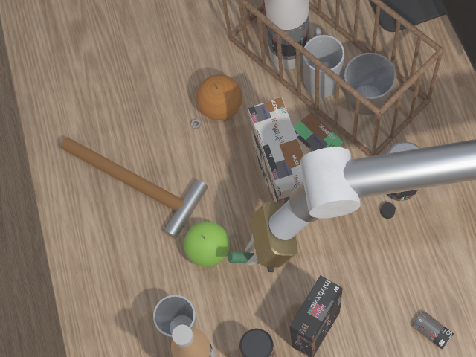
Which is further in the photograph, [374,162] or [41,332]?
[41,332]

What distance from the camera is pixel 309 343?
147.4cm

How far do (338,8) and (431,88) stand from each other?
0.23 metres

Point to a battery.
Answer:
(433, 329)

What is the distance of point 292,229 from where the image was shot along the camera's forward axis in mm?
1416

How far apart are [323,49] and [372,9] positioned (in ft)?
0.51

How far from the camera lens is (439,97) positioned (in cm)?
174.3

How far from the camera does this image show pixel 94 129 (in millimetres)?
1774

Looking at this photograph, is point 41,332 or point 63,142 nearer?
point 63,142

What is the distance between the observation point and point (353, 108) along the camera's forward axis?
174.2cm

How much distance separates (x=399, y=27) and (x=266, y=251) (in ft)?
1.52

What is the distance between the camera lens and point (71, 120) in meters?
1.78

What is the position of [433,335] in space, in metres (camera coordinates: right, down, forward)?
(0.322, 0.260, 1.562)

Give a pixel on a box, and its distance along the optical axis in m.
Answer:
[276, 148], 1.524 m

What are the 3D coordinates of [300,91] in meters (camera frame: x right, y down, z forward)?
(0.115, -0.160, 1.739)

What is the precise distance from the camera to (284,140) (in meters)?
1.53

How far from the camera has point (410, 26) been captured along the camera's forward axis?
1.57 m

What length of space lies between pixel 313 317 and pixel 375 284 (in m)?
0.23
